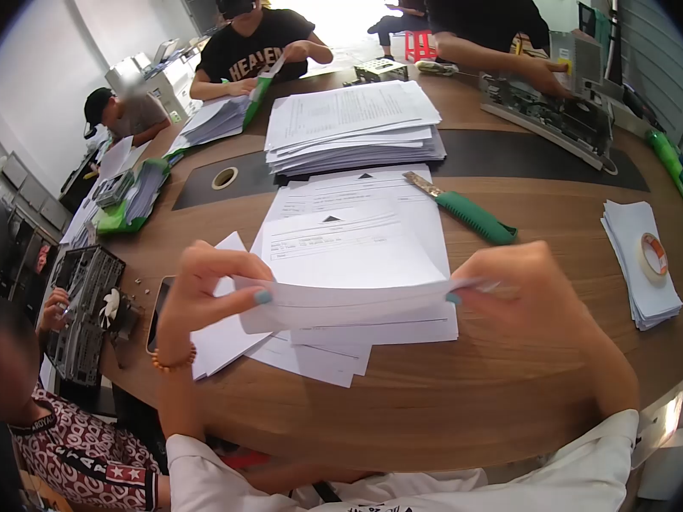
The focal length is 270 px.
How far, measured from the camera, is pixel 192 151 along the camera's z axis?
2.151ft

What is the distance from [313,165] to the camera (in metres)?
0.461

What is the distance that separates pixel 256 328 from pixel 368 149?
0.363 m

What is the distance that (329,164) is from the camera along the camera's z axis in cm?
45.5

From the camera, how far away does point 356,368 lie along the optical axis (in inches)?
11.51

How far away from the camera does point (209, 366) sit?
0.321m

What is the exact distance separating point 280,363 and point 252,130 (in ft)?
1.972

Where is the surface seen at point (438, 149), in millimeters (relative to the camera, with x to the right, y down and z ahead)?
(177, -195, 433)

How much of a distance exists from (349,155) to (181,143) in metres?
0.663

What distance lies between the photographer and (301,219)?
0.398 m

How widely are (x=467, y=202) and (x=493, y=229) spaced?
56mm

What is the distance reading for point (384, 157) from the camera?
436mm

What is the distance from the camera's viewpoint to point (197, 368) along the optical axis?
0.321 meters

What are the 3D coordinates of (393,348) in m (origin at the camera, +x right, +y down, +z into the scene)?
(0.062, 0.110, 0.296)

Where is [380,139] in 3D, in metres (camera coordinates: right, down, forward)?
(0.068, -0.205, 0.430)

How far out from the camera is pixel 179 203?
76.3 cm

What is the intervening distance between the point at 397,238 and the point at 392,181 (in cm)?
11.8

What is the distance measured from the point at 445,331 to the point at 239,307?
0.768ft
